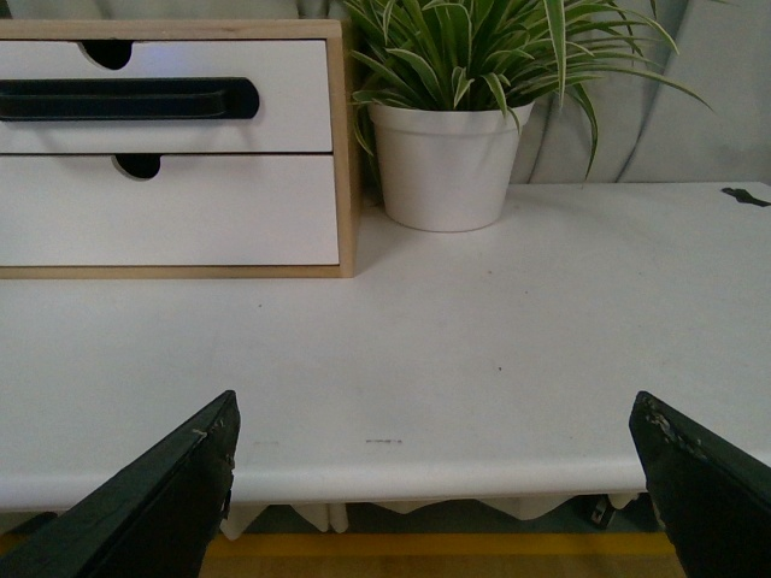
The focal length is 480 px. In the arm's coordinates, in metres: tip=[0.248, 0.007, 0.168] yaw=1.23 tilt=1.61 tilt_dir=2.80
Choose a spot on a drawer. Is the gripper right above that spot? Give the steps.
Drawer: pixel (218, 210)
Spot straight below the gripper: below the image
Gap right in the image ~ -0.154 m
Gap up in the image ~ 0.317 m
Image right, in the arm's axes = (cos(yaw), sin(yaw)) = (cos(1.23), sin(1.23)) = (0.334, 0.942)
Image up, in the arm's axes = (-sin(yaw), cos(yaw)) = (-0.942, 0.334)
Move = gap right * image right + gap up * image up = -0.154 * (0.334, 0.942) + 0.317 * (-0.942, 0.334) = (-0.350, -0.039) m
New position = tip + move = (0.248, 0.007) + (-0.350, -0.039) = (-0.102, -0.032) m
Length of the move = sqrt((-0.350)**2 + (-0.039)**2) = 0.352 m
Lined up (within 0.02 m)? 0.352 >= 0.02, so no
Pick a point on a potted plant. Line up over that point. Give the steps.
Potted plant: pixel (446, 183)
Spot straight below the gripper: below the image
Gap right in the image ~ 0.052 m
Gap up in the image ~ 0.417 m
Image right, in the arm's axes = (cos(yaw), sin(yaw)) = (cos(1.23), sin(1.23)) = (0.334, 0.942)
Image up, in the arm's axes = (-sin(yaw), cos(yaw)) = (-0.942, 0.334)
Move = gap right * image right + gap up * image up = 0.052 * (0.334, 0.942) + 0.417 * (-0.942, 0.334) = (-0.375, 0.188) m
New position = tip + move = (0.248, 0.007) + (-0.375, 0.188) = (-0.127, 0.195) m
Length of the move = sqrt((-0.375)**2 + 0.188**2) = 0.419 m
Lined up to begin with (within 0.02 m)? 0.419 >= 0.02, so no
